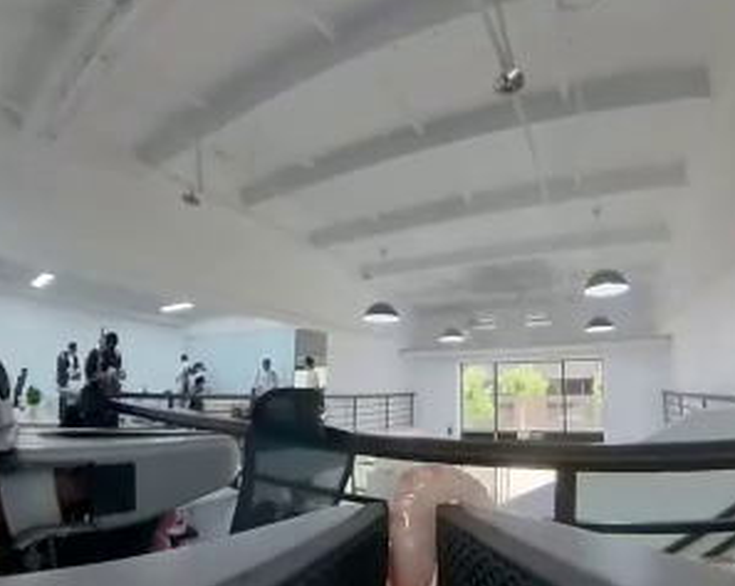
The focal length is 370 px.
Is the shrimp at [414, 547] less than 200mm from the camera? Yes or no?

yes

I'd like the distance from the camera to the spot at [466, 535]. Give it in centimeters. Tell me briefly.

Measured from the camera, the spot at [466, 535] is 8.0cm away.

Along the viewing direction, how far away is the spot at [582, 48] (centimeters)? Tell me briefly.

The distance between the lens and the spot at [582, 48] is 236.8cm.

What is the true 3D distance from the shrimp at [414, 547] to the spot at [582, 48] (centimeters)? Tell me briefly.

The distance of the shrimp at [414, 547] from the spot at [582, 48] is about 343.6cm.

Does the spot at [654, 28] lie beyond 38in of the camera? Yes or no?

yes

